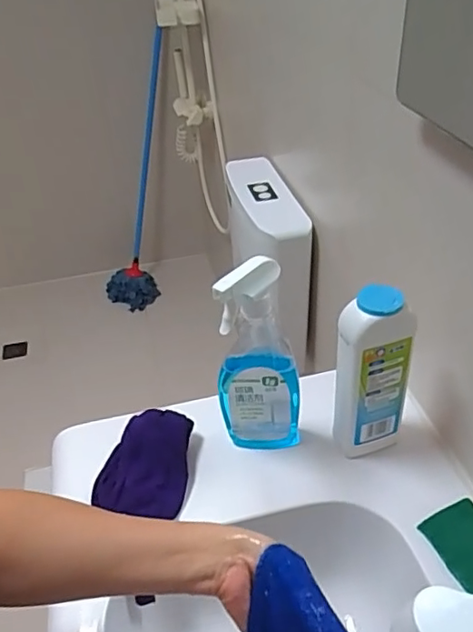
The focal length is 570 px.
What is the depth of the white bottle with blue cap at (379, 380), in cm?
64.5
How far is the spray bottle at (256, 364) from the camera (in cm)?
64.6
